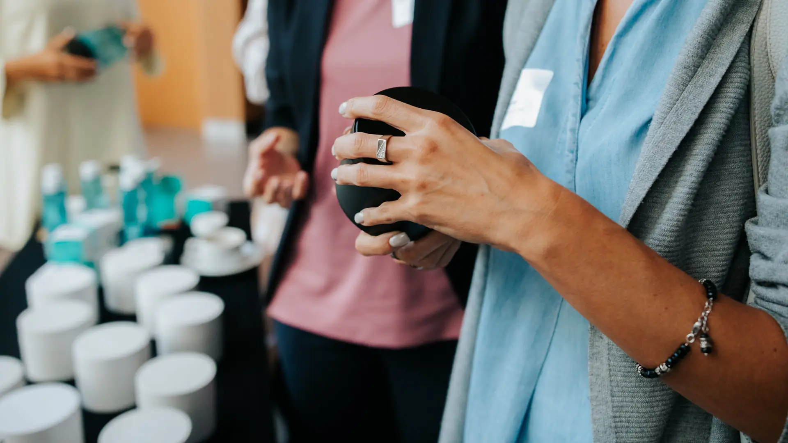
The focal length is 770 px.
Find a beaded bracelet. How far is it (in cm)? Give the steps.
Pixel: (690, 338)
Opposite edges: (656, 377), (716, 286)
Size in pixels = sqrt((716 - 656)^2 + (377 - 286)^2) = 109 px
True size ≈ 7.7 cm
Distance from the camera = focal length * true size / size in pixels = 770 * 7.7 / 109 = 54.4 cm
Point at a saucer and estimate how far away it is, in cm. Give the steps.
Pixel: (225, 266)
Opposite edges: (180, 263), (262, 258)
Size in pixels = sqrt((262 - 180)^2 + (263 - 258)^2) = 82 px
True size ≈ 12.4 cm
Distance from the camera = focal length * true size / size in pixels = 770 * 12.4 / 82 = 116.4 cm
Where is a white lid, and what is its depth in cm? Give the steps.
Pixel: (176, 373)
Opposite edges: (135, 380), (215, 367)
Size in pixels = sqrt((215 - 135)^2 + (380 - 367)^2) = 81 px
True size ≈ 8.6 cm
Distance from the camera = focal length * true size / size in pixels = 770 * 8.6 / 81 = 81.8 cm
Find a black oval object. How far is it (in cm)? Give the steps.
Pixel: (381, 195)
Opposite edges: (360, 228), (424, 89)
Size in pixels = sqrt((424 - 360)^2 + (228 - 89)^2) = 153 px
True size ≈ 12.8 cm
Distance from the camera = focal length * true size / size in pixels = 770 * 12.8 / 153 = 64.4 cm
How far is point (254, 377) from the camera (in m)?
0.900
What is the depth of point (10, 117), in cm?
139.0
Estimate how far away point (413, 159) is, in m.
0.560
